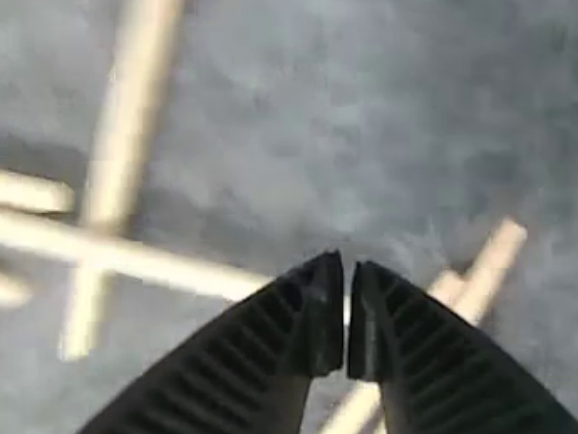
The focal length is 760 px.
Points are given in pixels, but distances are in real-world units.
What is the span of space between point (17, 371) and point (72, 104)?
6.3 centimetres

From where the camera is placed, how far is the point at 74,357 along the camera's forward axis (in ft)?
0.586

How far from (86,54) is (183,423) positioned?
0.295ft

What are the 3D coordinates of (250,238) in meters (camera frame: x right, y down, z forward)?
(-0.008, 0.004, 0.161)

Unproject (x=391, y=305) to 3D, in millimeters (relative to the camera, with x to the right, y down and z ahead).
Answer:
(16, 14, 120)

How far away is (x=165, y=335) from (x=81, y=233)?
2.8 centimetres

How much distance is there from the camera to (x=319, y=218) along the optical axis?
156 mm

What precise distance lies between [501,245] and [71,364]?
0.099 m

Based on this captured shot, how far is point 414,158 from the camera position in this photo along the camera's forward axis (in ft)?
0.485

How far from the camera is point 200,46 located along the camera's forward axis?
15.2 cm

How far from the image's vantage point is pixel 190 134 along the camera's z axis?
0.519 ft

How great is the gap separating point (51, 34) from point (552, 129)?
102 millimetres

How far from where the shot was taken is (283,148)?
6.06 inches

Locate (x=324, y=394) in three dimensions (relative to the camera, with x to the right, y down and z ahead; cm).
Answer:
(0.8, 3.8, 16.7)

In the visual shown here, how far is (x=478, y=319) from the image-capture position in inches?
6.07

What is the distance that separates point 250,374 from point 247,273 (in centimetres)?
6.0

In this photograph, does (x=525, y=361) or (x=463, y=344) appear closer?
(x=463, y=344)

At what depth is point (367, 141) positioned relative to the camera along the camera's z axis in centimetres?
14.9

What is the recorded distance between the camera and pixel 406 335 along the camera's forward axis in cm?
11.2

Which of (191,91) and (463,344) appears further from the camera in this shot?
(191,91)
